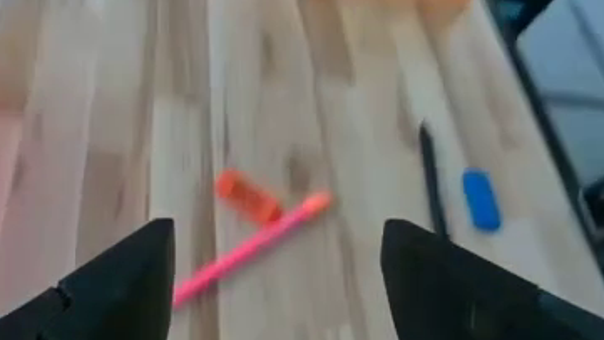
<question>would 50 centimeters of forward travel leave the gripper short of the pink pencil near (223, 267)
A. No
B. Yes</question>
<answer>A. No</answer>
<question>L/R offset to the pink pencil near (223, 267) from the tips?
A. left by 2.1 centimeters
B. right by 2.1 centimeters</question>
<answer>A. left by 2.1 centimeters</answer>
